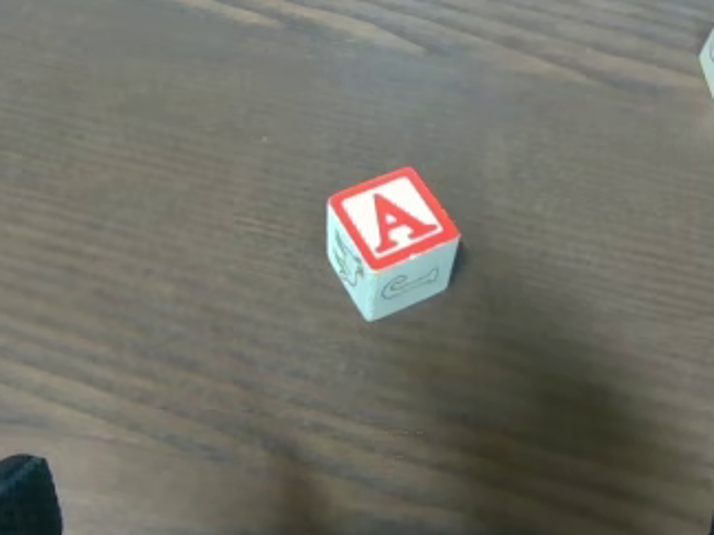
Teleop here, how wide is the cube located at column 391, row 232 so I can set the jaws? About 3.7 cm
